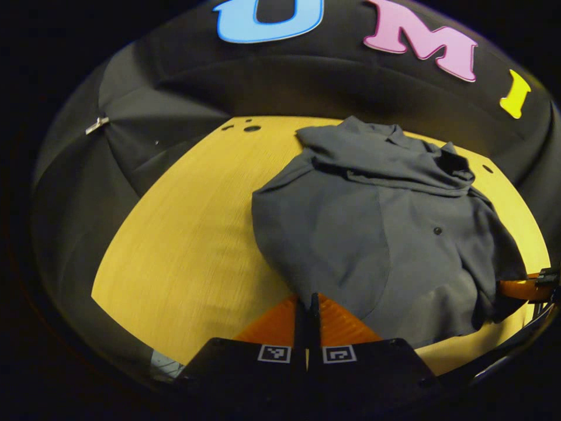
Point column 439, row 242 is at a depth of 7 inches.
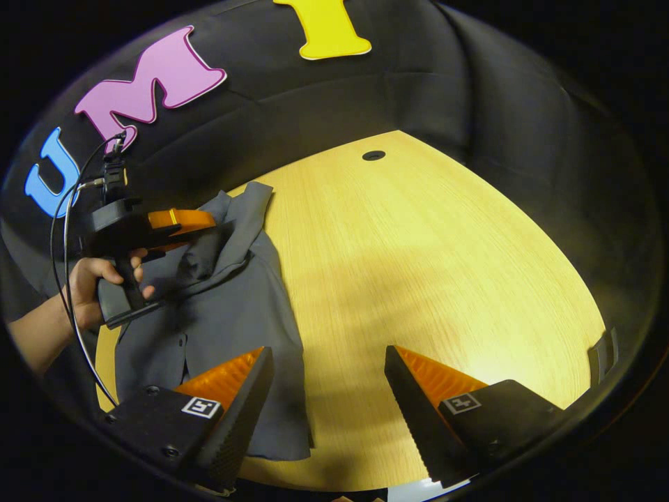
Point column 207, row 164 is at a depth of 19 inches.
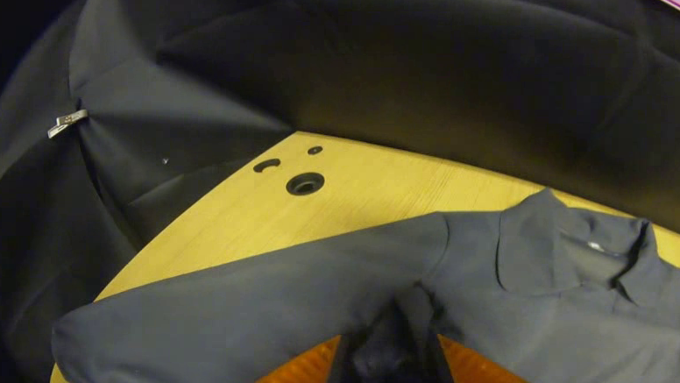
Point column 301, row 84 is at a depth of 15 inches.
